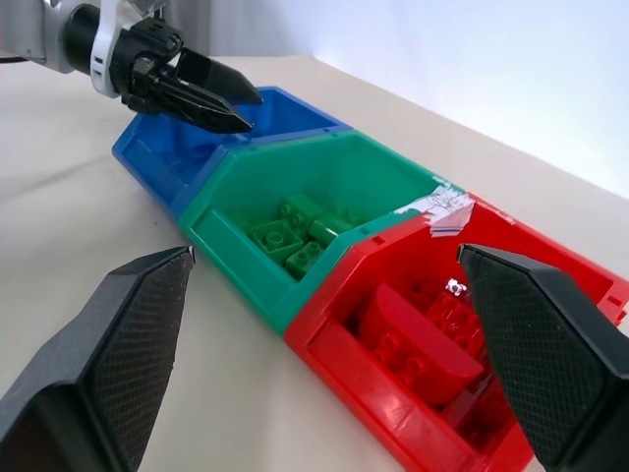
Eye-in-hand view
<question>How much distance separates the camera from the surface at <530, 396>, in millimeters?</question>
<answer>~72 mm</answer>
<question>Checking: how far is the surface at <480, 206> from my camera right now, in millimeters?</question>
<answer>~278 mm</answer>
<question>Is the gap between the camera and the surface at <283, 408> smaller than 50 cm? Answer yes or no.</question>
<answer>Yes</answer>
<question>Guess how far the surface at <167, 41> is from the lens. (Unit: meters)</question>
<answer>~0.269 m</answer>
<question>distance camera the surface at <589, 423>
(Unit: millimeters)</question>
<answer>~59 mm</answer>
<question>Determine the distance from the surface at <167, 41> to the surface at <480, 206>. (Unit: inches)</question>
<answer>~9.8 in</answer>
